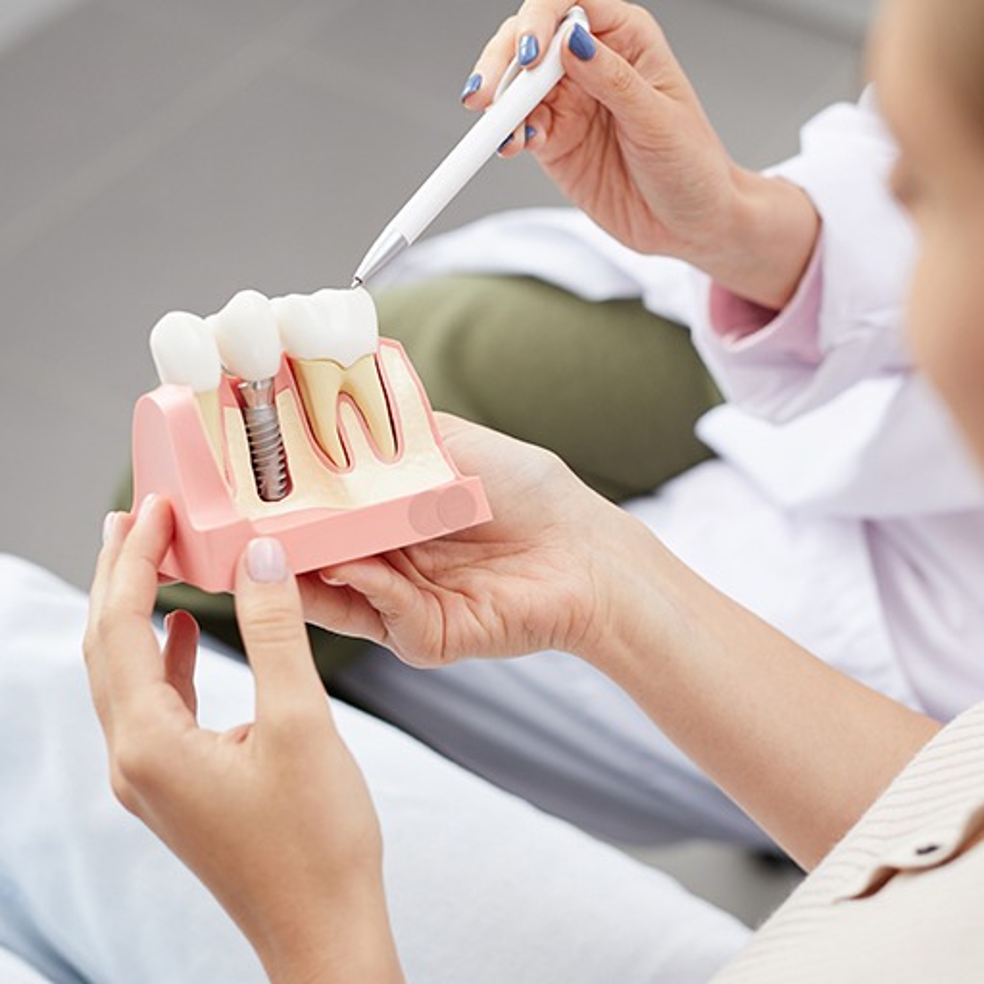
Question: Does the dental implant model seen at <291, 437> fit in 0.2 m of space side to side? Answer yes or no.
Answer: Yes.

